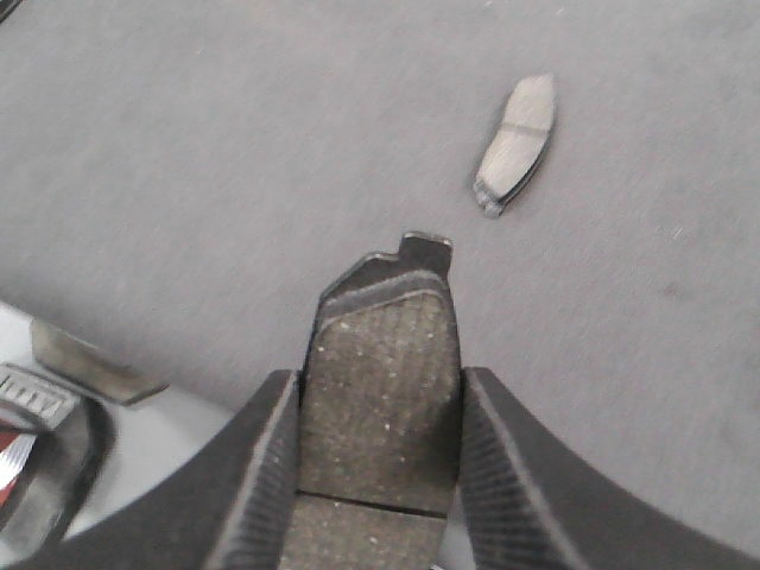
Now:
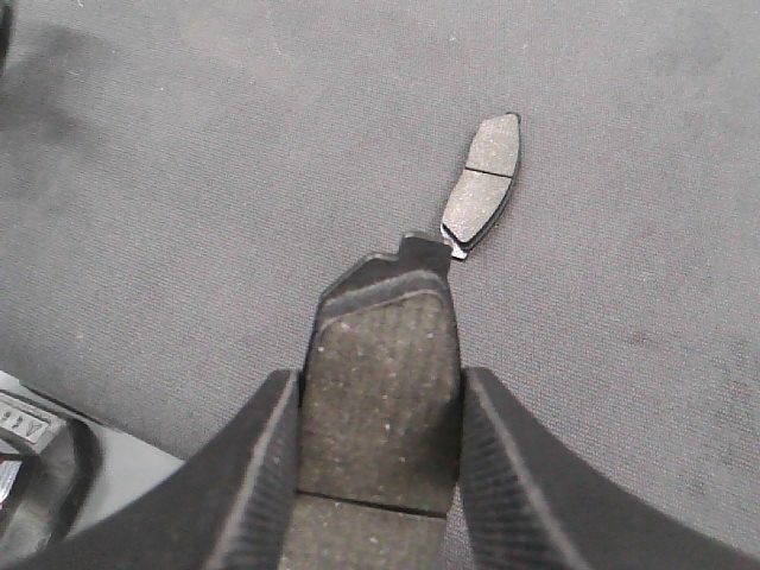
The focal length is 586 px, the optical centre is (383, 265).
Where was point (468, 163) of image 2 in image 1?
[505, 120]
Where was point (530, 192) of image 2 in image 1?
[564, 151]
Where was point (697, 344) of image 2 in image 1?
[730, 296]
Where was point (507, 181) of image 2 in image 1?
[543, 137]
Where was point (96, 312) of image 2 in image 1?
[137, 263]
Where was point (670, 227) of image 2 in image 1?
[703, 184]
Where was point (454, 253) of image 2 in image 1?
[489, 208]
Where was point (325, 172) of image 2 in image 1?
[362, 131]
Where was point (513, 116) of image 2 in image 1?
[549, 77]
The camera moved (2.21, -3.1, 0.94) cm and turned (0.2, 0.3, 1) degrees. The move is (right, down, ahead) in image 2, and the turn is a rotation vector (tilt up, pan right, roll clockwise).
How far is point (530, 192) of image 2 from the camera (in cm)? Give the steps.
Same point in image 1: (564, 151)
Lens distortion: small
With the camera's turn undone = (564, 151) rotated by (-0.2, -0.3, -1) degrees = (559, 150)
Parallax in y = 150 - 192 = -42 px
Pixels from centre = 150 - 265 = -115 px
Depth = (focal length · move down - pixels from centre · move ahead) / parallax = (586 · (-3.1) - (-115) · 0.94) / (-42) = (-1816.6 - (-108.1)) / (-42) = -1708.5 / (-42) = 40.7 cm
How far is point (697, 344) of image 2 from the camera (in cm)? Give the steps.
Same point in image 1: (730, 296)
Lens distortion: small
With the camera's turn undone = (730, 296) rotated by (-0.2, -0.3, -1) degrees = (726, 292)
Parallax in y = 292 - 344 = -52 px
Pixels from centre = 292 - 265 = 27 px
Depth = (focal length · move down - pixels from centre · move ahead) / parallax = (586 · (-3.1) - 27 · 0.94) / (-52) = (-1816.6 - 25.38) / (-52) = -1841.98 / (-52) = 35.4 cm
